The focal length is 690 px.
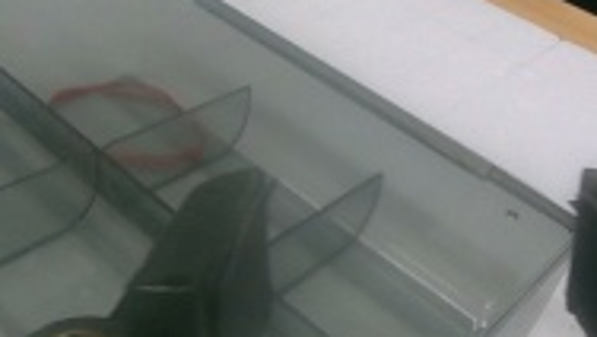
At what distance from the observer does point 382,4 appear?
366mm

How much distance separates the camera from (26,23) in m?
0.24

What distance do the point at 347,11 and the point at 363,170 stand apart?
161 millimetres

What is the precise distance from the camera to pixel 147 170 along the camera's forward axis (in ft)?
0.73

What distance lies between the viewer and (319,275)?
8.20 inches

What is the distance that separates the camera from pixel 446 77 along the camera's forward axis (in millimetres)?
315

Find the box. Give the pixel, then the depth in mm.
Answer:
(14, 27), 234 mm

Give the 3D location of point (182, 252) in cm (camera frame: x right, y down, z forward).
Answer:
(-1.3, 0.9, 7.8)

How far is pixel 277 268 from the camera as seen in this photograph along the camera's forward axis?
7.54 inches

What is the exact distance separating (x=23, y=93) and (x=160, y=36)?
0.194 feet

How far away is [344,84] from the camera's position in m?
0.21

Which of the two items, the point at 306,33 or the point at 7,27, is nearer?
the point at 7,27

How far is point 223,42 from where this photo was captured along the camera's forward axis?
24.0 cm

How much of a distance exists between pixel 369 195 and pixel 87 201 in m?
0.09

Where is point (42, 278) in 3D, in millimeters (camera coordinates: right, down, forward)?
(-70, 30, 196)

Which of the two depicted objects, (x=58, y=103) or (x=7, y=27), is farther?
(x=58, y=103)

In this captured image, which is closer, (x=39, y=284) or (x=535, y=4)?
(x=39, y=284)

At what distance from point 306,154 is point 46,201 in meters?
0.08
